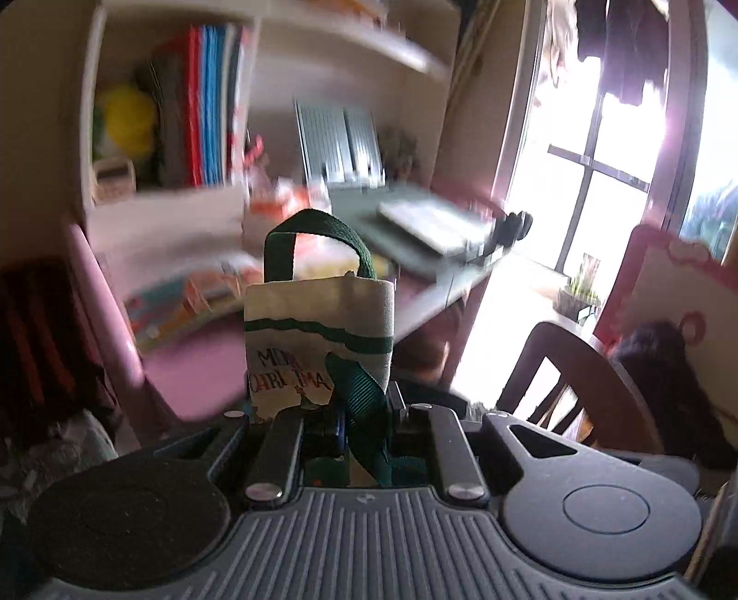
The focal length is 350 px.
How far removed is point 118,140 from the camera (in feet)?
1.302

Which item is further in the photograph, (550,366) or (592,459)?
(550,366)

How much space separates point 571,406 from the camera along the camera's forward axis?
1.362 ft

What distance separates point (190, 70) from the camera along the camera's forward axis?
38.7cm

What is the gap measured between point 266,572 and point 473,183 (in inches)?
50.53

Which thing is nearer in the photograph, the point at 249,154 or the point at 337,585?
the point at 337,585

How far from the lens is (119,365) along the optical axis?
9.70 inches

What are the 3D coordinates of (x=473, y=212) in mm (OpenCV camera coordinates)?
(341, -297, 1042)

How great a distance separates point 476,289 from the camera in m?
1.235

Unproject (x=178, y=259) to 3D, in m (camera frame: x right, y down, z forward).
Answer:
(-0.255, -0.062, 0.414)

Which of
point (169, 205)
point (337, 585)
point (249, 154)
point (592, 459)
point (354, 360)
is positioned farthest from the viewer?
point (249, 154)

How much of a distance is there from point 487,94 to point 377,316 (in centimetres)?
124.0

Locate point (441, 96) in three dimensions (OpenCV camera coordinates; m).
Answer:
(0.259, -0.728, 1.026)

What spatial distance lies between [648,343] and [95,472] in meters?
1.015

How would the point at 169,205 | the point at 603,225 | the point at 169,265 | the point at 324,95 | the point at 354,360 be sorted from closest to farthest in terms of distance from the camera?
the point at 354,360, the point at 169,265, the point at 169,205, the point at 324,95, the point at 603,225

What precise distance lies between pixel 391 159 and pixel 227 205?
0.688m

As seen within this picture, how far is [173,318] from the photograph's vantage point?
303mm

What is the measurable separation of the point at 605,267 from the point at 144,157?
2836mm

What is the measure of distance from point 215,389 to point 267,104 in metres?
0.731

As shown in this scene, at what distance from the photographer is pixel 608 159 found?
6.349 ft

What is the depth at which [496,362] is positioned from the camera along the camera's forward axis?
182.2 cm

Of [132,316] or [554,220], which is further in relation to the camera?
[554,220]

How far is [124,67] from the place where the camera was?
1.289 feet
